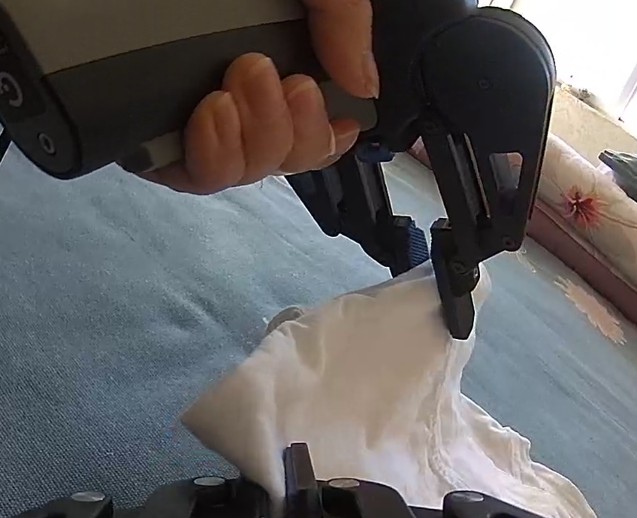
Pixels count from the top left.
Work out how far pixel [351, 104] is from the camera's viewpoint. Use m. Somewhere near 0.161 m.
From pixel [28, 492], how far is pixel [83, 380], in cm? I get 7.0 cm.
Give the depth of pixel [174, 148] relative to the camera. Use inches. Pixel [174, 148] sits about 4.8 in away.
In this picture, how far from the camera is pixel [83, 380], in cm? The camera is 24.3 cm from pixel [83, 380].
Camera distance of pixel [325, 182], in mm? Around 226 mm.
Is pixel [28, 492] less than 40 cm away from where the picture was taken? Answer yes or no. yes
